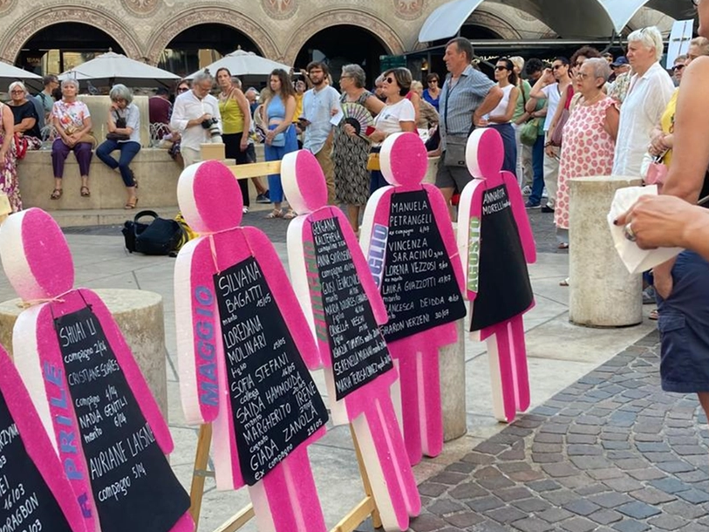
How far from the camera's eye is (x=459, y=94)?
755 centimetres

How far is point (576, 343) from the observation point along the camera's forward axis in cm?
615

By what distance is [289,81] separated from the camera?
1294 cm

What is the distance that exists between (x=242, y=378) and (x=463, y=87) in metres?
5.17

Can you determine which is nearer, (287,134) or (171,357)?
(171,357)

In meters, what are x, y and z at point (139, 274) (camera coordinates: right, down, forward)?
(-1.91, 0.07, 8.60)

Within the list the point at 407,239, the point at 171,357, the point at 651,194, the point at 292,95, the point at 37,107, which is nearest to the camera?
the point at 651,194

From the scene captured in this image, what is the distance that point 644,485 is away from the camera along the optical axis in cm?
393

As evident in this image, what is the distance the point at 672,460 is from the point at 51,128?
10.5 meters

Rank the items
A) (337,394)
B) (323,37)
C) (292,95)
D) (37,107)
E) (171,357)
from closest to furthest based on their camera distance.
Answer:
(337,394) → (171,357) → (292,95) → (37,107) → (323,37)

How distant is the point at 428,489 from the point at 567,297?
3.75 m

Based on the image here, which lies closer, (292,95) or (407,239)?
(407,239)

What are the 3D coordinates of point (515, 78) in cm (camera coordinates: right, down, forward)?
(204, -238, 1209)

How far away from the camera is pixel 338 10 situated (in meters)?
23.3

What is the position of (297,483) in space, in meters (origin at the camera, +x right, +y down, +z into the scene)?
(-0.18, 0.67, 3.00)

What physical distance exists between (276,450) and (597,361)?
129 inches

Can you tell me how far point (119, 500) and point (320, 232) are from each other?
1.35m

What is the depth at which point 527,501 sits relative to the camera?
3.82 m

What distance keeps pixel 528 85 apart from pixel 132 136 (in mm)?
5463

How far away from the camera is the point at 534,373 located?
5.54 m

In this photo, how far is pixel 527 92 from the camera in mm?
13074

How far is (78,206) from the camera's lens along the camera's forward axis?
504 inches

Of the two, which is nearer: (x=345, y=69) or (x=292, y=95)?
(x=345, y=69)
